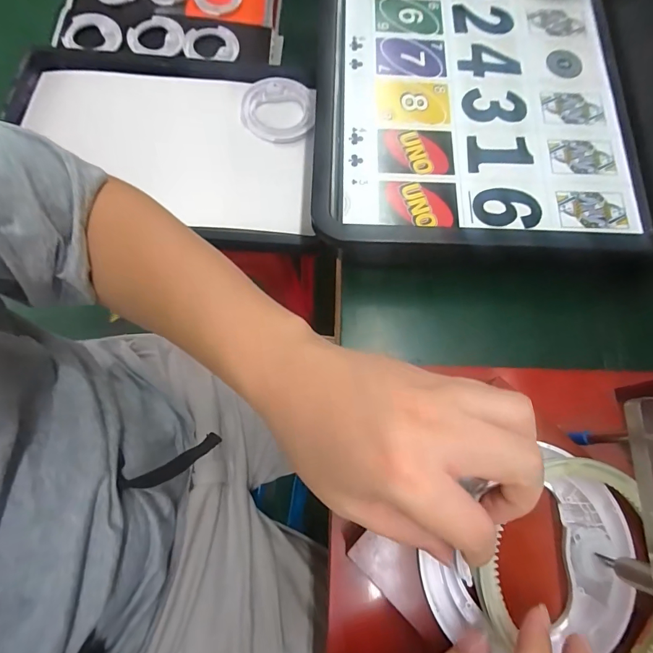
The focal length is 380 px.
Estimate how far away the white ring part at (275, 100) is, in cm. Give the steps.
Endpoints: (240, 111), (314, 111)
Actual size ≈ 13.7 cm
Apparent size = 314 - 240 = 74 px
Distance = focal length * actual size / apparent size = 380 * 13.7 / 74 = 70.4 cm
